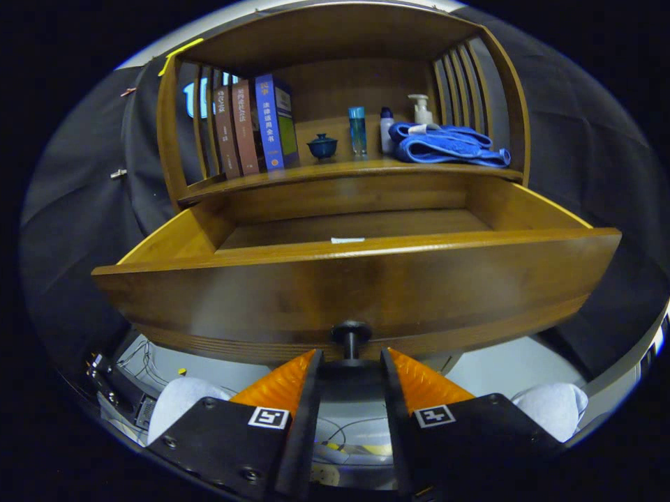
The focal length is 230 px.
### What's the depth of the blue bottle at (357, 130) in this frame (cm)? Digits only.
44.6

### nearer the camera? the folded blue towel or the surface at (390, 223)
folded blue towel

